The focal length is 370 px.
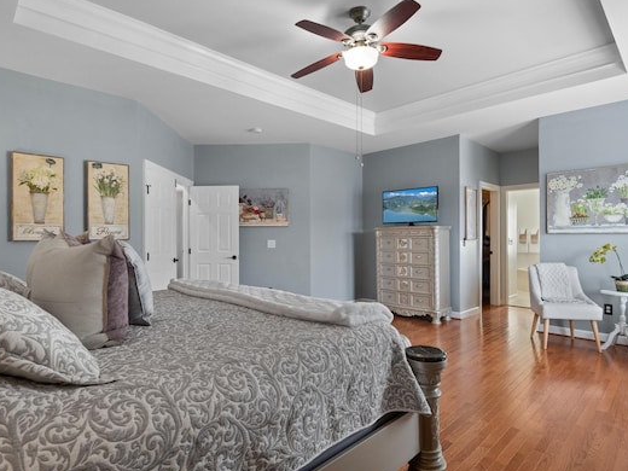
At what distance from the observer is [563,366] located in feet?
11.0

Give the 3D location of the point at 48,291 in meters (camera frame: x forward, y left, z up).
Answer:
(1.18, 0.88, -0.19)

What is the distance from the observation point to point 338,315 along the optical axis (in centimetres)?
148

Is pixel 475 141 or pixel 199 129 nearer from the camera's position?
pixel 199 129

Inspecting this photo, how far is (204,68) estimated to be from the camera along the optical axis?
3.35 m

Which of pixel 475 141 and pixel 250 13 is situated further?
pixel 475 141

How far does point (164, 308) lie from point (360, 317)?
3.30 feet

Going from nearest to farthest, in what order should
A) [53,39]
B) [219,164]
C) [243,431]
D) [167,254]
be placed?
[243,431] < [53,39] < [167,254] < [219,164]

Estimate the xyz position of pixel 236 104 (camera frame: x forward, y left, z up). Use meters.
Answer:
(3.90, 0.83, 1.39)

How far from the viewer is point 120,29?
2.80 metres

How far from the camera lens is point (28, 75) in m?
3.03

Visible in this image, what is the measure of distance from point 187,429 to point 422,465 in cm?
128

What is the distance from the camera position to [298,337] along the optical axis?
51.6 inches

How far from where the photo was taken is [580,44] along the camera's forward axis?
134 inches

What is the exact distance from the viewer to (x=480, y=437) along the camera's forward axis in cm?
214

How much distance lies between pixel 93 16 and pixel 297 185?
10.8ft

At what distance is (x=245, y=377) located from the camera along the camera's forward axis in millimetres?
1011

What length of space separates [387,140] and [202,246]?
3.12 m

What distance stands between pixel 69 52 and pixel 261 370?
2957mm

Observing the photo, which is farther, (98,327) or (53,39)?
(53,39)

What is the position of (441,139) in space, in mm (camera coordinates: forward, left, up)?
(5499, -1839, 1391)

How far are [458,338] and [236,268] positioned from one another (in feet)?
9.84

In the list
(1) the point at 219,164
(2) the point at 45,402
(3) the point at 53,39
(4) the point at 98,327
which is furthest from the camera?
(1) the point at 219,164
